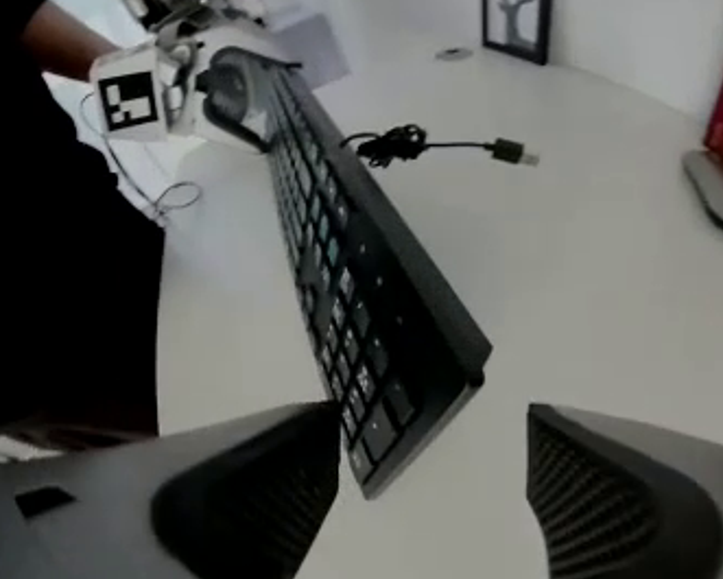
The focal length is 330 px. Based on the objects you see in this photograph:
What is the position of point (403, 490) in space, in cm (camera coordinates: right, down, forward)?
(1.7, 10.5, 16.0)

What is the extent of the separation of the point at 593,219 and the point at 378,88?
39.4 cm

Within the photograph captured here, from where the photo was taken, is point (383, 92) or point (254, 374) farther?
point (383, 92)

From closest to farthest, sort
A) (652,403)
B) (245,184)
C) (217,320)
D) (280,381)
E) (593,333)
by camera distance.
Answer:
(652,403), (593,333), (280,381), (217,320), (245,184)

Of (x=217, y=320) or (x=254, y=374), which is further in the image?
(x=217, y=320)

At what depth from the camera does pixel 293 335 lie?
0.24 m

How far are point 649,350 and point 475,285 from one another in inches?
4.61

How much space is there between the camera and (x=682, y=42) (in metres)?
0.18

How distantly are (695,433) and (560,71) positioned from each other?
0.47 meters

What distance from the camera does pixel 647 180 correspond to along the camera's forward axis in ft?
0.66

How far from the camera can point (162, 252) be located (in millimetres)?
371

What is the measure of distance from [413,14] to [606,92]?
1.970 ft

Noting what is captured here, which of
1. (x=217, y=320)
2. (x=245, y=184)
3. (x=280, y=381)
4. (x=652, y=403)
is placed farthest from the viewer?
(x=245, y=184)

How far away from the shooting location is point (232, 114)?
330mm

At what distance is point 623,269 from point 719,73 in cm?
26.6

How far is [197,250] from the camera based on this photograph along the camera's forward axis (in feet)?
1.14

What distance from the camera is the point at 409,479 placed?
0.16 metres

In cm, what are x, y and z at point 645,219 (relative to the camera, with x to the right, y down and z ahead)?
(21.0, -4.9, 18.5)

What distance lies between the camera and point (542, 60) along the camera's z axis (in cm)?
36.2

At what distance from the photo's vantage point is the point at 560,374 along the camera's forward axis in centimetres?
15.9

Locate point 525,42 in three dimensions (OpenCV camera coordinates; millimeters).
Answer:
(231, -372, 370)

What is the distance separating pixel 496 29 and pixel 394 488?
0.62 metres

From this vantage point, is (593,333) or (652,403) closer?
(652,403)
